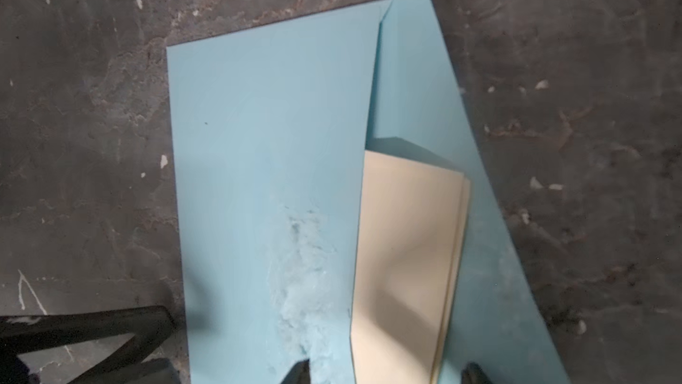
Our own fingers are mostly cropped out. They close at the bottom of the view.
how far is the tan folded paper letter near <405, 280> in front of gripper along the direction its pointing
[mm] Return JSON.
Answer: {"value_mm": 27}
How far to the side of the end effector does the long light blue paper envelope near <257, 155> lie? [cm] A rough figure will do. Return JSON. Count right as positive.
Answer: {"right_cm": -5}
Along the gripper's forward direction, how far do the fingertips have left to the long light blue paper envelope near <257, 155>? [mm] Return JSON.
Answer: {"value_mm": 64}
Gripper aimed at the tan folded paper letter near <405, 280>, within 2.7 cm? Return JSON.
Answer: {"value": true}
